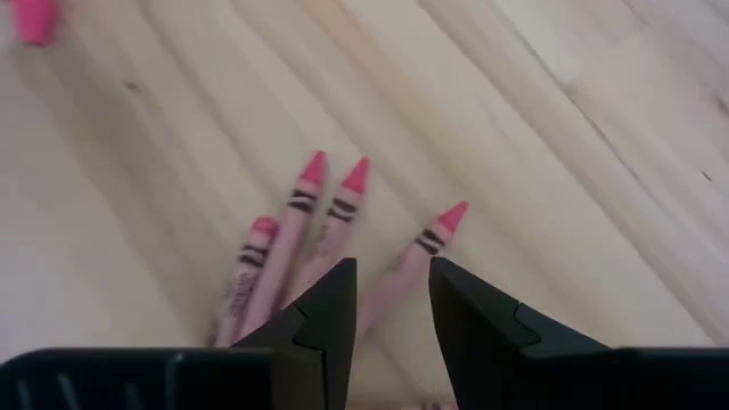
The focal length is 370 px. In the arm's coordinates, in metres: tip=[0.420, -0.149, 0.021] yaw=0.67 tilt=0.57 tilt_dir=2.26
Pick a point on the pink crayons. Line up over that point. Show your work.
Pink crayons: pixel (341, 222)
Spot straight below the gripper: (394, 273)
Offset right in the picture: about -0.019 m
Offset up in the picture: about 0.018 m
Picture right, in the arm's axes = (cos(yaw), sin(yaw)) = (cos(0.67), sin(0.67)) = (0.784, 0.621)
Picture up, in the arm's axes = (-sin(yaw), cos(yaw)) = (-0.621, 0.784)
Move = offset right * picture right + offset up * picture up = -0.019 * (0.784, 0.621) + 0.018 * (-0.621, 0.784) = (-0.026, 0.002) m
New position = tip + move = (0.420, -0.149) + (-0.026, 0.002) = (0.394, -0.147) m
Distance to move = sqrt((-0.026)^2 + 0.002^2) = 0.026 m
Lined up already (within 0.02 m)? 0.026 >= 0.02, so no
